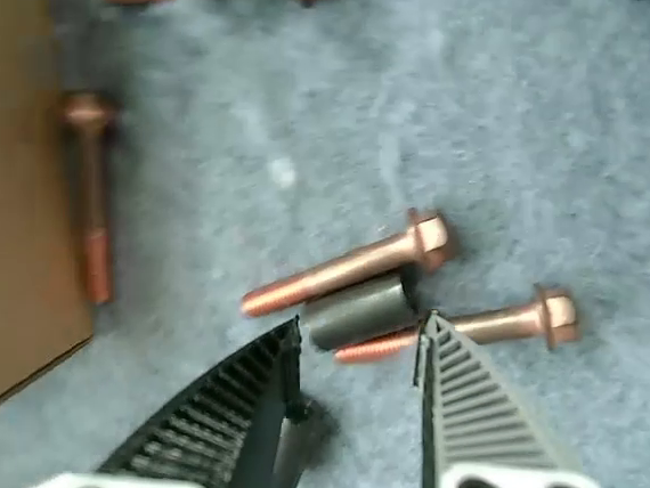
quick q: the dark sleeve located at (356, 309) under 70 millimeters from the cam? (yes/no)
=> No
In terms of depth, which comes first from the camera: the spot at (224, 314) or the spot at (639, 98)? Reply in plain English.
=> The spot at (224, 314) and the spot at (639, 98) differ in depth, and the closer of them is the spot at (639, 98).
Tell me how far it is between the spot at (639, 98) and the dark sleeve located at (356, 309). [mm] Reply in plain English.
=> Taking depth into account, the spot at (639, 98) and the dark sleeve located at (356, 309) are 96 millimeters apart.
Tell me how far into the scene the spot at (401, 194) sits, measured from the camera. [mm] Reply in plain English.
=> From the viewpoint of this photo, the spot at (401, 194) is 158 millimeters away.
what is distance of the spot at (269, 34) to the camera
[mm] Reply in plain English.
=> The estimated depth of the spot at (269, 34) from the camera is 156 millimeters.
